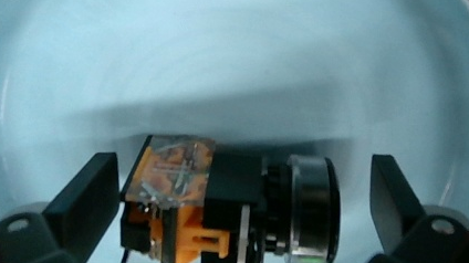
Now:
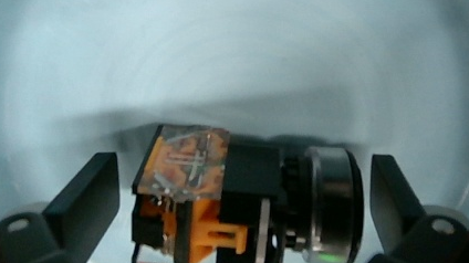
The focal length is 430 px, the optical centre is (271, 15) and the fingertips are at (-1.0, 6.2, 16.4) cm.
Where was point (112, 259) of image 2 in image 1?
out of view
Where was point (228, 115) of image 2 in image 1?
[215, 122]
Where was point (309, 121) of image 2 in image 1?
[291, 126]
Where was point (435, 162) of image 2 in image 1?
[413, 164]
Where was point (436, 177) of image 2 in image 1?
[416, 177]
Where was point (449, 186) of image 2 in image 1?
[429, 186]
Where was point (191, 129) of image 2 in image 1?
[179, 139]
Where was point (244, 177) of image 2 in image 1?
[227, 185]
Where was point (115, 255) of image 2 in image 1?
[106, 260]
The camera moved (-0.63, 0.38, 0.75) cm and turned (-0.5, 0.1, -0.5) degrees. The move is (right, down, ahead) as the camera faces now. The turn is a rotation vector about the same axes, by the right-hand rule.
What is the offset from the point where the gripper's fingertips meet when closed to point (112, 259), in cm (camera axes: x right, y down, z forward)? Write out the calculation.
Same point in image 1: out of view, so can't triangulate
Depth by eye ≈ 15.8 cm
Right of the camera = (x − centre x) × depth ÷ focal length = (112 − 271) × 15.8 ÷ 430 = -5.8 cm
Down from the camera = (y − centre y) × depth ÷ focal length = (259 − 15) × 15.8 ÷ 430 = 9.0 cm
Offset = (right, down, depth) − fingertips = (-5.8, 9.0, 15.8) − (-1.0, 6.2, 16.4) = (-4.8, 2.8, -0.6) cm
Would the fingertips close on that exact spot? no
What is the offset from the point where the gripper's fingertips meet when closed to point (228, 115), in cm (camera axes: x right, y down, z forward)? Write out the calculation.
Same point in image 1: (215, 122)
Lens distortion: small
Corrected for the turn = (215, 122) rotated by (0.5, -0.1, 0.5) degrees = (213, 118)
Disparity in x = 213 − 228 = -15 px
Pixels from centre = 213 − 271 = -58 px
Depth = (focal length × move right − pixels from centre × move ahead) ÷ disparity = (430 × (-0.63) − (-58) × 0.75) ÷ (-15) = (-270.9 − (-43.5)) ÷ (-15) = -227.4 ÷ (-15) = 15.2 cm
Right of the camera = (x − centre x) × depth ÷ focal length = (228 − 271) × 15.2 ÷ 430 = -1.5 cm
Down from the camera = (y − centre y) × depth ÷ focal length = (115 − 15) × 15.2 ÷ 430 = 3.5 cm
Offset = (right, down, depth) − fingertips = (-1.5, 3.5, 15.2) − (-1.0, 6.2, 16.4) = (-0.5, -2.7, -1.2) cm
Would the fingertips close on that exact spot? no
